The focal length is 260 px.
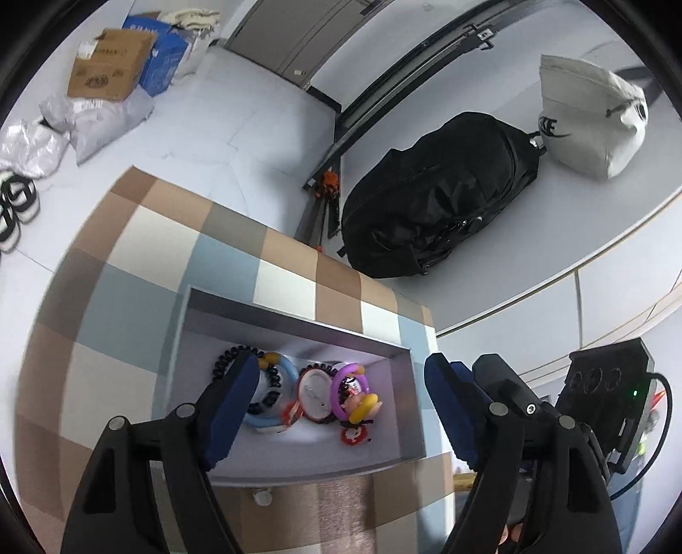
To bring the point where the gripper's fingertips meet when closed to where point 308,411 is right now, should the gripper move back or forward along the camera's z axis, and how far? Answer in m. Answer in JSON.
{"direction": "forward", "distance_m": 0.047}

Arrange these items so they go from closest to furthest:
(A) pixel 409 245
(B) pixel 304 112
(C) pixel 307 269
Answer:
1. (C) pixel 307 269
2. (A) pixel 409 245
3. (B) pixel 304 112

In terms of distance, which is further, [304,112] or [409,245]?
[304,112]

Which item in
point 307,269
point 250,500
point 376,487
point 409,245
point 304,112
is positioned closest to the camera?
point 250,500

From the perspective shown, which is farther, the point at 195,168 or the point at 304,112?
the point at 304,112

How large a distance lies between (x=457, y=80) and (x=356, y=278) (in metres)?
1.005

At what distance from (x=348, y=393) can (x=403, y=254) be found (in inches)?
13.64

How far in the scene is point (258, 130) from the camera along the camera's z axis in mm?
1057

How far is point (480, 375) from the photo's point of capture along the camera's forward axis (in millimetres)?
112

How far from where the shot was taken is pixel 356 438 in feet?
0.629

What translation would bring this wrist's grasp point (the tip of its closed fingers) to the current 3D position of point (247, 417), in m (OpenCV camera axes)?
(-0.061, 0.049, 0.021)

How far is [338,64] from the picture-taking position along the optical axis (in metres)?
1.553

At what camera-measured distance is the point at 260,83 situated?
1.321 metres

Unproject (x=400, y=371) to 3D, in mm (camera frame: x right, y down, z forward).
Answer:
(52, 69, 214)

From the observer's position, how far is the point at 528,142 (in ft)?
1.161

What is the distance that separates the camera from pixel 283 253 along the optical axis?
0.257 meters

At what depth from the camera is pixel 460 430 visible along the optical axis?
0.235 feet

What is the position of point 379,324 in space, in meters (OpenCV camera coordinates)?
(0.046, 0.039, 0.305)

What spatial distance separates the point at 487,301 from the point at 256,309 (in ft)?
1.378

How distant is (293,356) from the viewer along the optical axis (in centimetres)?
20.3

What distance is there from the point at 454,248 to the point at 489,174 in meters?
0.196

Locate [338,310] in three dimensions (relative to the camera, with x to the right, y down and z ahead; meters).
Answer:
(-0.002, 0.020, 0.272)

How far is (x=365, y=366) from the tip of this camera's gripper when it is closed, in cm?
12.0

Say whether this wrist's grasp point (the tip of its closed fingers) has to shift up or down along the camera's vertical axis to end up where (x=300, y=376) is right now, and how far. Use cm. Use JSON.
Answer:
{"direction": "down", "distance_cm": 3.0}

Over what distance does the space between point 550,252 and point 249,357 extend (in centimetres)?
46.9

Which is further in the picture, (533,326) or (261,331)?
(533,326)

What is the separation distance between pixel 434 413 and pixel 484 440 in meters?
0.269
